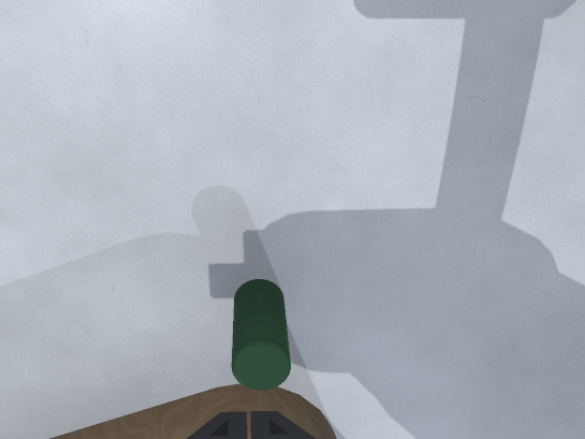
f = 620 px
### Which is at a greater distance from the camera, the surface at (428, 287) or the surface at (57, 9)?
the surface at (428, 287)

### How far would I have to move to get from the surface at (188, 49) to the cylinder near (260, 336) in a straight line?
9.8 centimeters

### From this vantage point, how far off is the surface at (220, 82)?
21.0 centimeters

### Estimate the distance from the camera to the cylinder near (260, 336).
20.5 centimeters

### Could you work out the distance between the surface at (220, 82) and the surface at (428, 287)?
11.3 centimeters

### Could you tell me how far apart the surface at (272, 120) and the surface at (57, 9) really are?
8.0 centimeters

